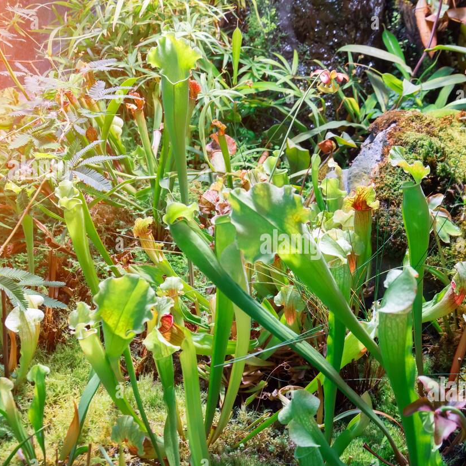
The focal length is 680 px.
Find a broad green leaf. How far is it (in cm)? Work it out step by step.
Pixel: (261, 313)
Edge pixels: (170, 226), (394, 441)
Span in pixels = sqrt((394 - 170)**2 + (441 - 226)**2) = 310 px
Physical span ~ 43.6 cm
Depth = focal length * physical span / span in pixels = 680 * 43.6 / 310 = 95.6 cm
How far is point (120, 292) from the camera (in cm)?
91.5
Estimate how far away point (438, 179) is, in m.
1.589
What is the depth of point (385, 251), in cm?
150.4
